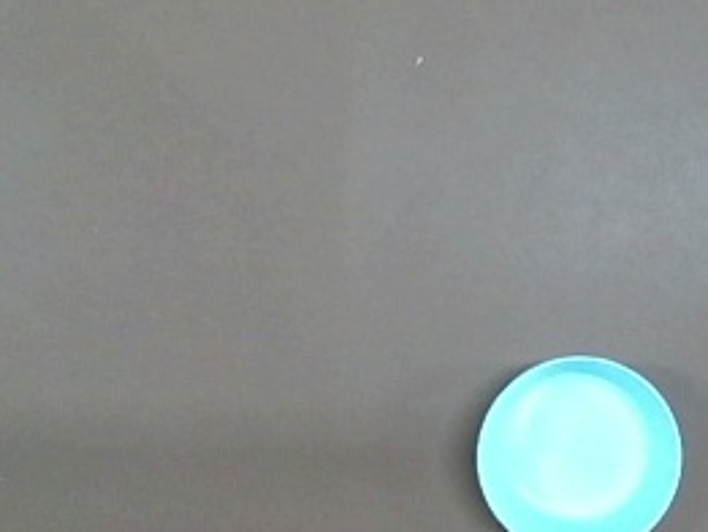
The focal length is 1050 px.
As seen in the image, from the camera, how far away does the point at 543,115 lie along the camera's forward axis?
64.5cm

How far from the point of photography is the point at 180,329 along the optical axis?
678mm

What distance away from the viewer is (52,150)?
27.18 inches

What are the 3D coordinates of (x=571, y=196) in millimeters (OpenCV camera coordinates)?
(133, -42, 643)

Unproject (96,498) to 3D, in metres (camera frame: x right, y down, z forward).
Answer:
(-0.163, 0.149, 0.686)

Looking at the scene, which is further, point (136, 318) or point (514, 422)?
point (136, 318)

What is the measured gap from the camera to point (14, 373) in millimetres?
694

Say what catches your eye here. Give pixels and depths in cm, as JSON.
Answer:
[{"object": "blue bowl", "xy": [581, 454], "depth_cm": 63.3}]

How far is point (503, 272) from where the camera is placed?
0.648 meters

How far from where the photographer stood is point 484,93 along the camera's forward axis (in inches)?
25.62

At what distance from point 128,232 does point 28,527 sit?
0.201 metres

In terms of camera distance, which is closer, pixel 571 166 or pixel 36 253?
pixel 571 166

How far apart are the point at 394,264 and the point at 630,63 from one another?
7.40 inches

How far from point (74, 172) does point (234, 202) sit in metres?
0.101

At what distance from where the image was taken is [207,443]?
67.5 centimetres

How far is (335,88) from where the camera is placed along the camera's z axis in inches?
26.16

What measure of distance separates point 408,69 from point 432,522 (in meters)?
0.280
